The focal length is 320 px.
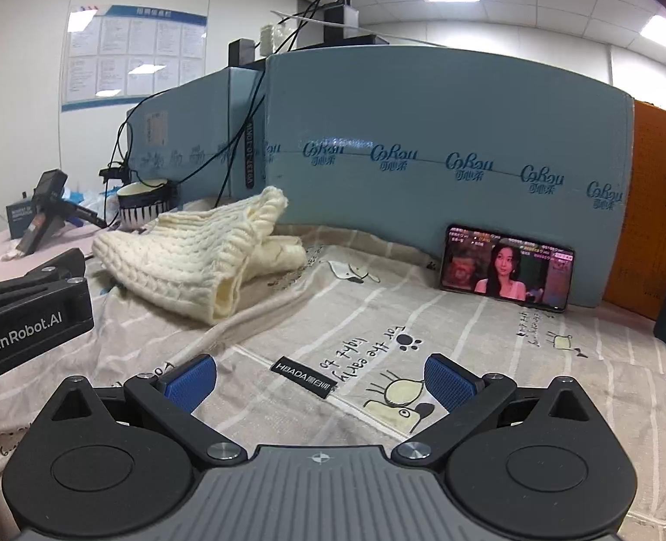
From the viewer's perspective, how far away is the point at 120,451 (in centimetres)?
4.6

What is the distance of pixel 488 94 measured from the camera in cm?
28.2

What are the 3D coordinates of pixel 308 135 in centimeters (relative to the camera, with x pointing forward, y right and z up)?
(37.7, -2.9, 16.8)

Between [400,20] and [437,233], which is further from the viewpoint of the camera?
[400,20]

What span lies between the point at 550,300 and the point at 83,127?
7.639ft

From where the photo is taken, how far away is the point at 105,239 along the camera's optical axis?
0.312 metres

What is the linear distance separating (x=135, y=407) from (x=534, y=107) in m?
0.398

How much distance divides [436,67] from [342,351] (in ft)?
1.007

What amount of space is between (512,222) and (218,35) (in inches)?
109.88

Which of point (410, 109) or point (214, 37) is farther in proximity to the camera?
point (214, 37)

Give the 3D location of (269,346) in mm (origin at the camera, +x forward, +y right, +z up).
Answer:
(231, -47, -56)

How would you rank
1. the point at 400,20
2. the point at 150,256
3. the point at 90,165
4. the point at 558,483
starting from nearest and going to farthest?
the point at 558,483 < the point at 150,256 < the point at 90,165 < the point at 400,20

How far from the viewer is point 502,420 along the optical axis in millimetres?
76

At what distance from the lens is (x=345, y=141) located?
363 millimetres

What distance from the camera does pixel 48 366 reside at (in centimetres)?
17.6

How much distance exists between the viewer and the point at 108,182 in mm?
778

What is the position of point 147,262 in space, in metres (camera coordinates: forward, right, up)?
(0.296, -0.191, 0.009)

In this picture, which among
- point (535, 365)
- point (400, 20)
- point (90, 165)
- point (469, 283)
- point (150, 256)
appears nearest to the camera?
point (535, 365)

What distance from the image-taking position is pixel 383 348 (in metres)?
0.238

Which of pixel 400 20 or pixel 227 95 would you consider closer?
pixel 227 95

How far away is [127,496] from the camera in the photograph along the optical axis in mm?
35

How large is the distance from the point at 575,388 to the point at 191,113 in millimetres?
605

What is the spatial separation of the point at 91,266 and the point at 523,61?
572 mm
